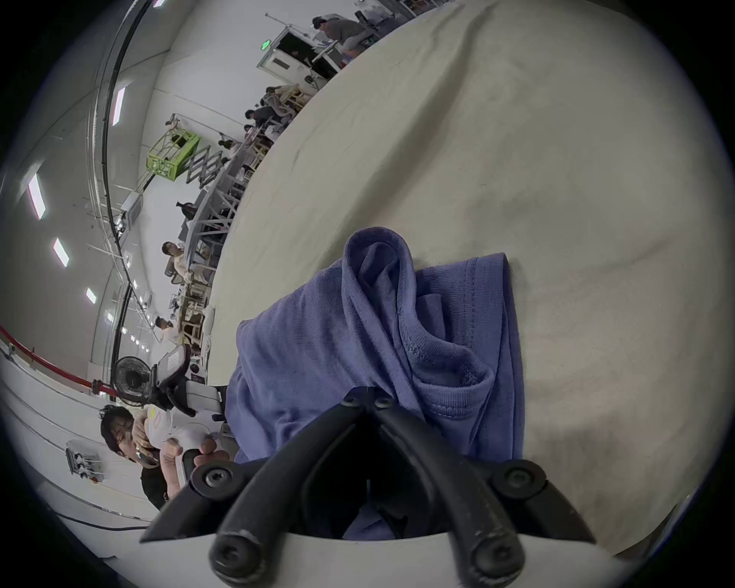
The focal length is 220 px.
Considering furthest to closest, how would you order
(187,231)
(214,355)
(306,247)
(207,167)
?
1. (207,167)
2. (187,231)
3. (214,355)
4. (306,247)

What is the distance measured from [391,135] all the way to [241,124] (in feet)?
26.236

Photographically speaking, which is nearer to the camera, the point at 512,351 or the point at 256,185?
the point at 512,351

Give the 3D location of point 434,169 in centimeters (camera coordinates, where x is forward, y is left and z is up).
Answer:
(13.2, -4.7, 8.8)

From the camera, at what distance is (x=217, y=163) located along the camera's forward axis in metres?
5.190

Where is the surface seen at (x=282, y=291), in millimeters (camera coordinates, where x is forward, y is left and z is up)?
(257, 106, 4)

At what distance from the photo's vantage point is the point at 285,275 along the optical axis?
26.4 centimetres

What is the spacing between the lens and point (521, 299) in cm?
8.0

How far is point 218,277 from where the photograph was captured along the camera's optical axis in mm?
887

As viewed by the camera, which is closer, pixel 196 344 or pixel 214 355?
pixel 214 355

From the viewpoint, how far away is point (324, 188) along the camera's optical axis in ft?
0.830

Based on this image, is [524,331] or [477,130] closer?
[524,331]

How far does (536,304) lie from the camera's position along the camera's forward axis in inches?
2.93

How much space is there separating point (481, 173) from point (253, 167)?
5.604 metres

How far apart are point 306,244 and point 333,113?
0.373 metres

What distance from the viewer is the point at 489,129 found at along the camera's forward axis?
0.105 m

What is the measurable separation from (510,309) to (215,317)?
856 millimetres

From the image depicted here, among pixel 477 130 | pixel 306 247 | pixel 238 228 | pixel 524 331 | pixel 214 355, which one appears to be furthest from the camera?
pixel 238 228

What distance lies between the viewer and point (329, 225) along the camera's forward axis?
212 millimetres

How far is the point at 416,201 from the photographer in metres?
0.137

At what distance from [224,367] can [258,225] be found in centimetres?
35.7

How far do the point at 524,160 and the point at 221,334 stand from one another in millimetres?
691

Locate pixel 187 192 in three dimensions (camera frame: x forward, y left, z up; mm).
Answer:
(4799, 5696, 3205)
